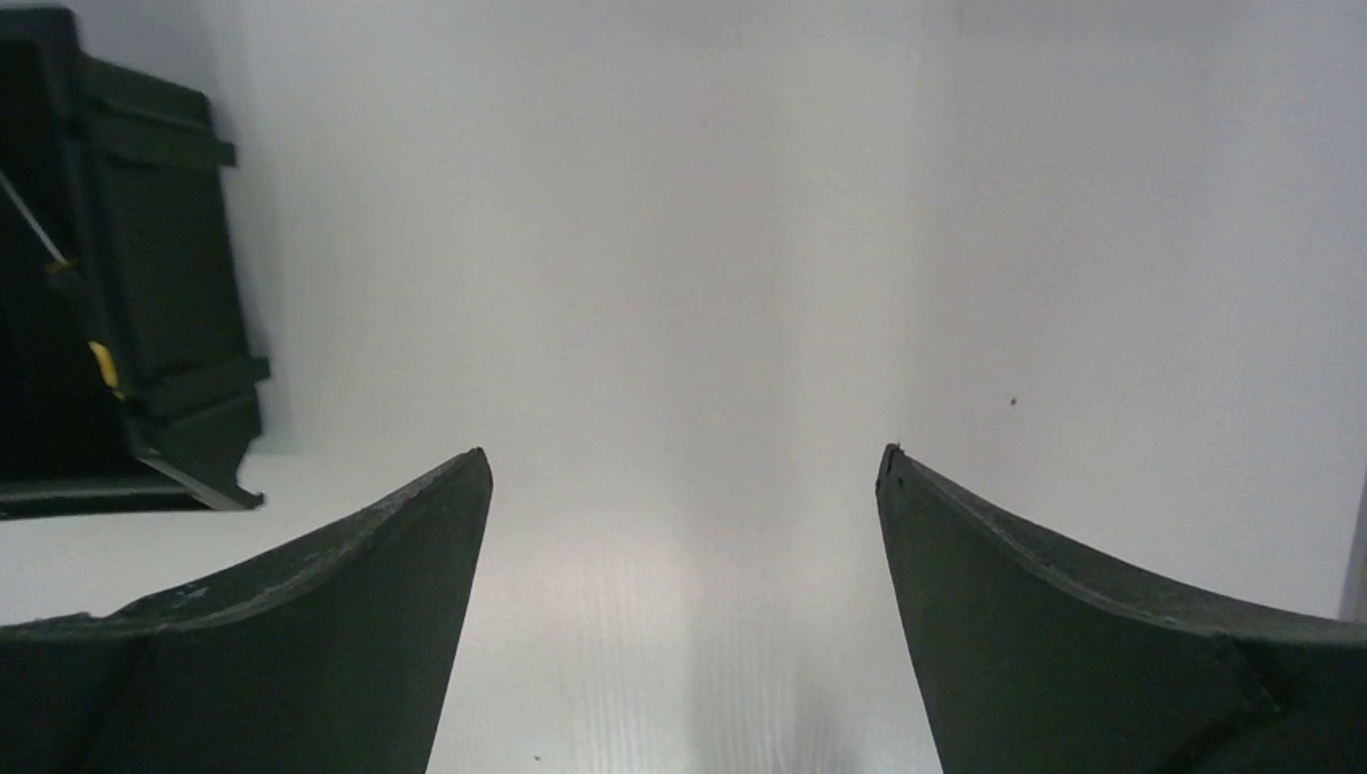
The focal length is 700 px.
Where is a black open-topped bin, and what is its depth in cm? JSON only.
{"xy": [129, 370], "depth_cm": 22.7}
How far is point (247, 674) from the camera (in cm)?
6.8
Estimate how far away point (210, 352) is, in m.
0.271
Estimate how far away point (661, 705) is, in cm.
34.5
